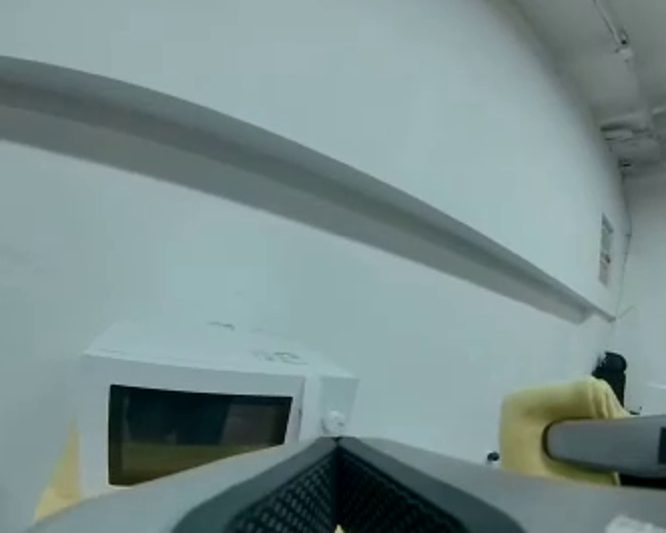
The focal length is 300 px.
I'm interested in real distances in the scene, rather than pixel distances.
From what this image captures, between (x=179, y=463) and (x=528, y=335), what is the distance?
1.93 m

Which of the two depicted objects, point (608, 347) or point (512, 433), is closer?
point (512, 433)

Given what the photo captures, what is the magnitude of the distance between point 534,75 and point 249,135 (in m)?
1.83

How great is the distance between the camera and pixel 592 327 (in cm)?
235.5

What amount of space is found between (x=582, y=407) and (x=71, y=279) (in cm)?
95.3

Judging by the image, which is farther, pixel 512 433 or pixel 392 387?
pixel 392 387

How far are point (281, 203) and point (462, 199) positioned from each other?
0.67 meters

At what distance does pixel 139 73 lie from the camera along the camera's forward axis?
0.58 metres

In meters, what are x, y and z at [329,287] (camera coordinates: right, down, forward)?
(-0.010, 0.069, 0.992)

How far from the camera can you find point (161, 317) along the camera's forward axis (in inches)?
29.09

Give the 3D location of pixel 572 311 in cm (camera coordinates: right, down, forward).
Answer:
(191.9, 32.4, 204.6)

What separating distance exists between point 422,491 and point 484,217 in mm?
1274

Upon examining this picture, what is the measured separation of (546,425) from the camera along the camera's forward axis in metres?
0.15

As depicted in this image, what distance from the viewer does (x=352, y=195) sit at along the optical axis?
1044mm

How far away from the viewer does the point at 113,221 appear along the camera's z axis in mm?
689

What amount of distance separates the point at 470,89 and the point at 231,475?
4.932 ft

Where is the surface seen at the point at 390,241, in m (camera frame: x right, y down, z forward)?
(0.213, -0.095, 1.119)

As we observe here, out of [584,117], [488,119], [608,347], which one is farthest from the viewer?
[608,347]

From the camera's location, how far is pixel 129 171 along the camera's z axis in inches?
27.98

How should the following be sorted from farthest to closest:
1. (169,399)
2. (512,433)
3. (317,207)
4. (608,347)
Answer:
(608,347) → (317,207) → (169,399) → (512,433)

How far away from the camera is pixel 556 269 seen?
5.051 feet

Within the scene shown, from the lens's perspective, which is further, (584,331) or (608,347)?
(608,347)

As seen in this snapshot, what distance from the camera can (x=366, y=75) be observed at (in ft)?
2.92
